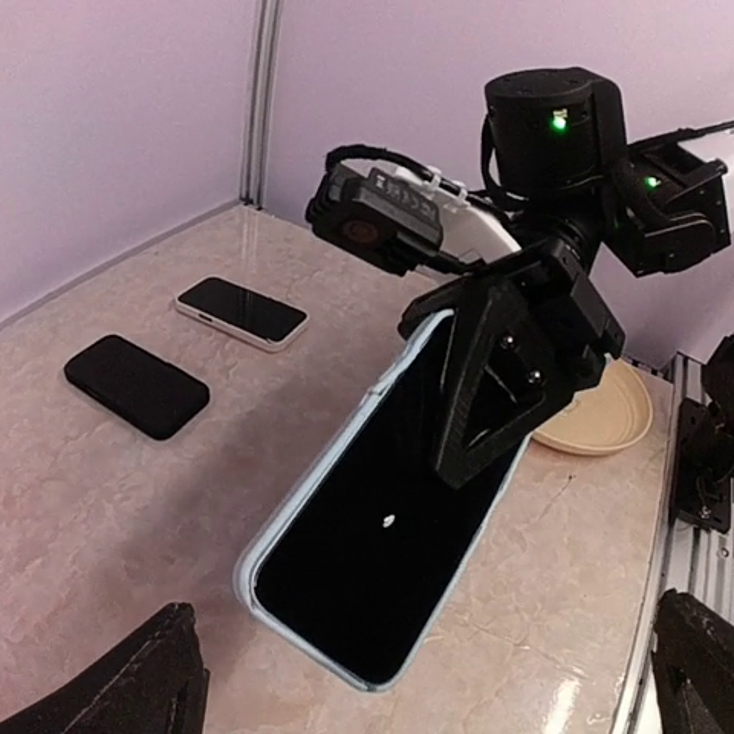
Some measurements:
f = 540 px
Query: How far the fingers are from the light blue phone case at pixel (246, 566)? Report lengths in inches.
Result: The gap is 3.2 inches.
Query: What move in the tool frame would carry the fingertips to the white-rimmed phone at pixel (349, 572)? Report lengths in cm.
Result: Move the gripper 2.5 centimeters to the left, 5.3 centimeters down and 6.5 centimeters forward.
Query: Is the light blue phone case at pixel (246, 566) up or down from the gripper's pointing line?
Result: Shift down.
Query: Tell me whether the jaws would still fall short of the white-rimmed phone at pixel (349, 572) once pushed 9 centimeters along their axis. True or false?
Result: false
